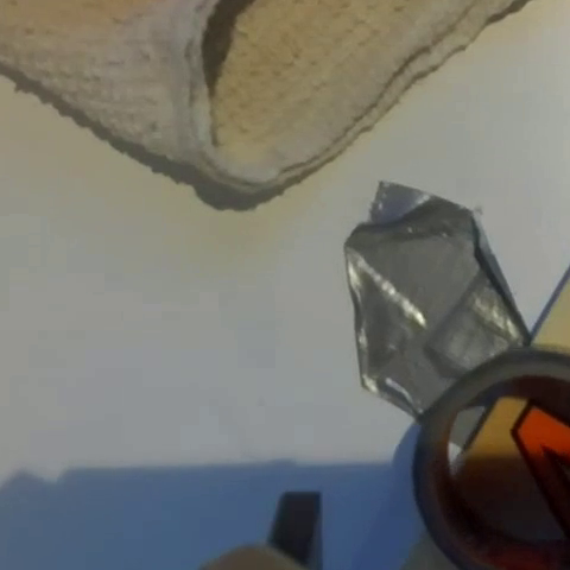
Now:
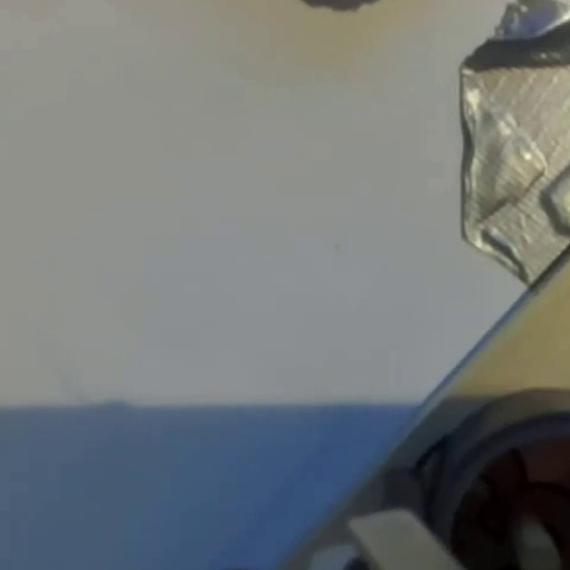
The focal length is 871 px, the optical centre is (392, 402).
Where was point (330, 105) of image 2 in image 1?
[243, 283]
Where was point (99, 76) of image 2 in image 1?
[60, 279]
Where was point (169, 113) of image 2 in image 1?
[116, 302]
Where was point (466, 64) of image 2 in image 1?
[347, 244]
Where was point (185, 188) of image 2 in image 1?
[134, 361]
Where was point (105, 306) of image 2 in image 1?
[80, 463]
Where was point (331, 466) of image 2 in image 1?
out of view
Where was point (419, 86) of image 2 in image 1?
[313, 260]
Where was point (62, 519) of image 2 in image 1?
out of view
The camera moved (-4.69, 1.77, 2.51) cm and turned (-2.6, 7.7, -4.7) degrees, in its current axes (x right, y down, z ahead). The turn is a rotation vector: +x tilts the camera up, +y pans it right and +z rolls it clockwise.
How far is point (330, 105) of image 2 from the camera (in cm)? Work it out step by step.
In image 1: (243, 283)
Lens distortion: small
With the camera's turn undone = (243, 283) rotated by (2.6, -7.7, 4.7) degrees = (130, 221)
Disparity in x = 130 - 330 = -200 px
Pixels from centre = 130 - 392 = -262 px
Depth = (focal length * move right - pixels from centre * move ahead) / disparity = (871 * (-4.69) - (-262) * 2.51) / (-200) = (-4084.99 - (-657.62)) / (-200) = -3427.37 / (-200) = 17.1 cm
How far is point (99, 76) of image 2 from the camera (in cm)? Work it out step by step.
In image 1: (60, 279)
Lens distortion: small
With the camera's turn undone = (60, 279) rotated by (2.6, -7.7, 4.7) degrees = (-72, 195)
Disparity in x = -72 - 99 = -171 px
Pixels from centre = -72 - 392 = -464 px
Depth = (focal length * move right - pixels from centre * move ahead) / disparity = (871 * (-4.69) - (-464) * 2.51) / (-171) = (-4084.99 - (-1164.64)) / (-171) = -2920.35 / (-171) = 17.1 cm
